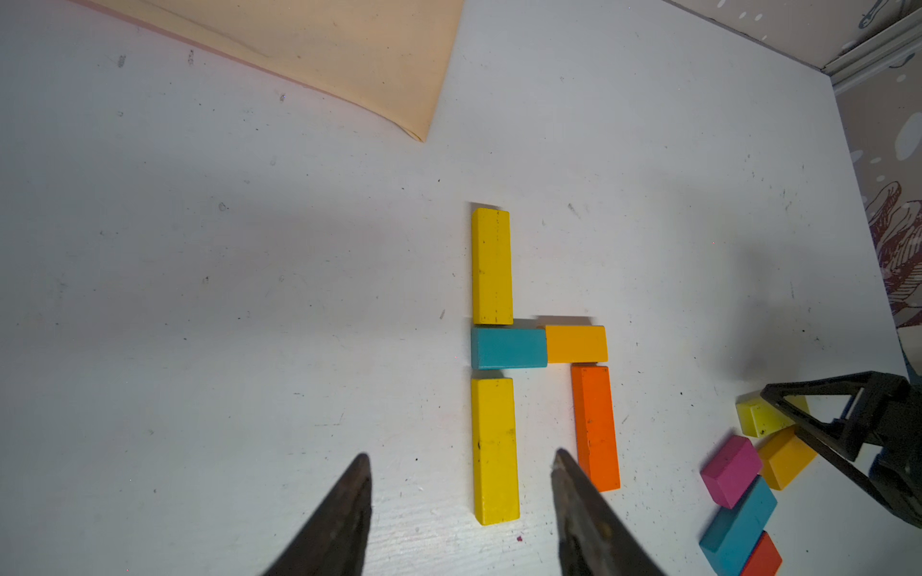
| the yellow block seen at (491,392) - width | 1.3 in |
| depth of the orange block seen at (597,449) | 10.1 in |
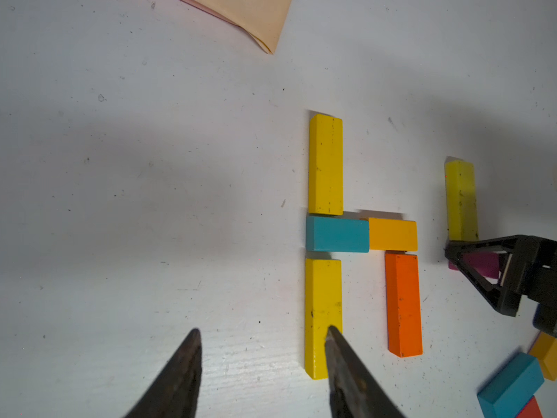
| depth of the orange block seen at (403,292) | 9.0 in |
